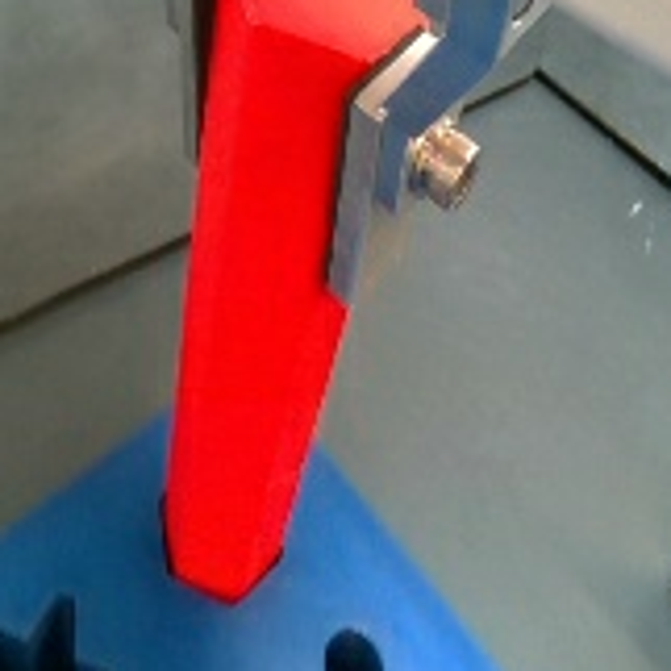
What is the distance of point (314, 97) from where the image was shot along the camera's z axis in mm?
118

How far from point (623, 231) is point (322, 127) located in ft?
1.302

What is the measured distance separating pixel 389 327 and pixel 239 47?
0.254 m

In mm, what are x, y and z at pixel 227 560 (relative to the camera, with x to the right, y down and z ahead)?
(-32, 50, 192)

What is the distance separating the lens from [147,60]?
336mm

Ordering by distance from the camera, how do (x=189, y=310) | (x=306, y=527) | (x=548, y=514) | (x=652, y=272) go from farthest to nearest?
(x=652, y=272)
(x=548, y=514)
(x=306, y=527)
(x=189, y=310)

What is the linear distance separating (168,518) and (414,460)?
15.0 centimetres

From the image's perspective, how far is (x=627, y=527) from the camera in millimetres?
330

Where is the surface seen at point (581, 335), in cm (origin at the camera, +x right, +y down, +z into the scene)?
(14.0, 0.0, 39.8)

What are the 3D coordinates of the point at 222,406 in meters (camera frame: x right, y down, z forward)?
(-0.028, 0.013, 0.161)

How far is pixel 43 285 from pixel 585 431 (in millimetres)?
281

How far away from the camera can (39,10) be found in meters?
0.298

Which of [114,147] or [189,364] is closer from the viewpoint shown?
[189,364]

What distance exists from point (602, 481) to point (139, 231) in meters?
0.252

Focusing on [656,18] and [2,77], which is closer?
[656,18]

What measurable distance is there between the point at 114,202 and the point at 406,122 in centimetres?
25.3

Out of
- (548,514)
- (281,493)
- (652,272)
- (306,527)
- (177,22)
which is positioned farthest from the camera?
(652,272)

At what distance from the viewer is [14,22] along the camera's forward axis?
29.1 cm

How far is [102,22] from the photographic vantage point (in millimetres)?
318

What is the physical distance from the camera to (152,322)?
32.6cm

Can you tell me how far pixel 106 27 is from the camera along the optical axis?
0.320m

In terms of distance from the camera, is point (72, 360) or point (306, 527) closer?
point (306, 527)

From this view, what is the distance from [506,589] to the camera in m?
0.294
